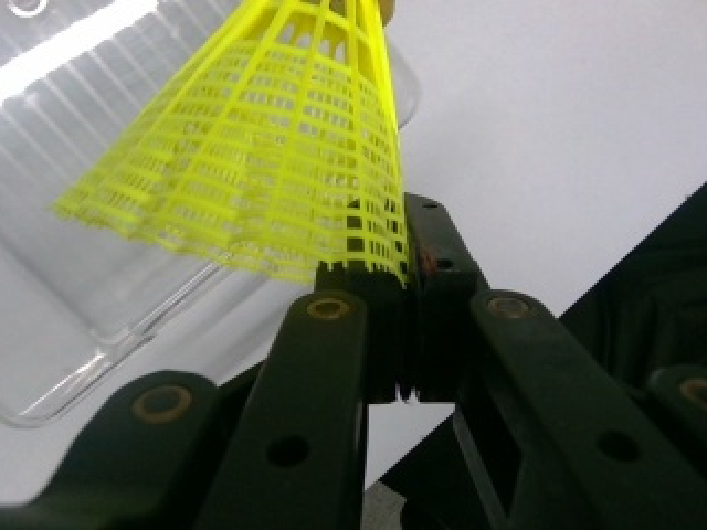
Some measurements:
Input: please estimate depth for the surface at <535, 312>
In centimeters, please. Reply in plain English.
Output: I'd say 7.9 centimetres.
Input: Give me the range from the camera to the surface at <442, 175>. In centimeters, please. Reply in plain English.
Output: It's about 23.4 centimetres away.
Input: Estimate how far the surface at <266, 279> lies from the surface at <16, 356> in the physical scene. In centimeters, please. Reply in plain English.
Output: It's about 10.9 centimetres.
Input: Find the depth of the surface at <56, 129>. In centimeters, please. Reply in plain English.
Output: The depth is 19.8 centimetres.
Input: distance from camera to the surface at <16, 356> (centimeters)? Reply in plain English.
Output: 20.6 centimetres from the camera.
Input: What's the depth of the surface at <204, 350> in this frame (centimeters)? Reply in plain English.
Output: I'd say 22.1 centimetres.
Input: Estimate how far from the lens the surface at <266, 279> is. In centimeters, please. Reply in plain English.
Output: The surface at <266, 279> sits about 22.1 centimetres away.
